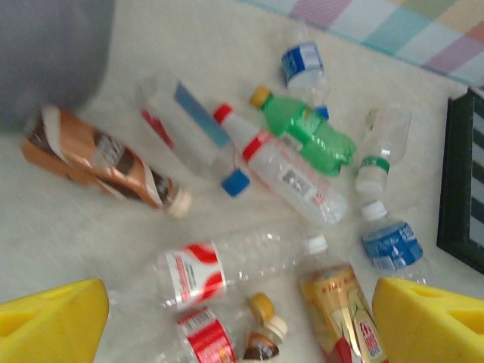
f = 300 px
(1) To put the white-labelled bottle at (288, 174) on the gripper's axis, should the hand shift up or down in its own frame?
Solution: Shift down.
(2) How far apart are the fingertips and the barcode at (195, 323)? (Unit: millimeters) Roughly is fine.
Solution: The barcode at (195, 323) is 204 millimeters away.
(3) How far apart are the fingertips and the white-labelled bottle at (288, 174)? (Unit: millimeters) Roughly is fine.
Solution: The white-labelled bottle at (288, 174) is 274 millimeters away.
